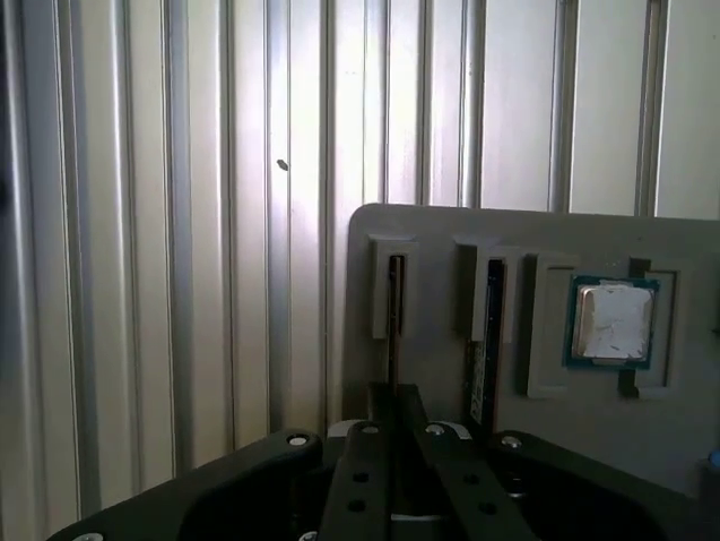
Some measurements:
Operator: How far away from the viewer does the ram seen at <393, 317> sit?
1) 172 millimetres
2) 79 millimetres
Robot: 1
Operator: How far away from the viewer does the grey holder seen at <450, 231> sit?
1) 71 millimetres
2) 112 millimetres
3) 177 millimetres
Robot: 3
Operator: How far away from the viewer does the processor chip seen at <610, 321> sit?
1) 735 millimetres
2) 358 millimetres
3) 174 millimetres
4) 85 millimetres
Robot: 3
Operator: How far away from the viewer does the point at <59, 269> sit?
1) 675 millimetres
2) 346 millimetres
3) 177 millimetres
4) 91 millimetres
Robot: 3
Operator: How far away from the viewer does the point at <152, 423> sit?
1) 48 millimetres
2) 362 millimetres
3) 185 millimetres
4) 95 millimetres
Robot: 3
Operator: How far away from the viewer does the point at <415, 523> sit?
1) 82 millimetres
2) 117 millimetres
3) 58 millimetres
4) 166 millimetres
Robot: 1
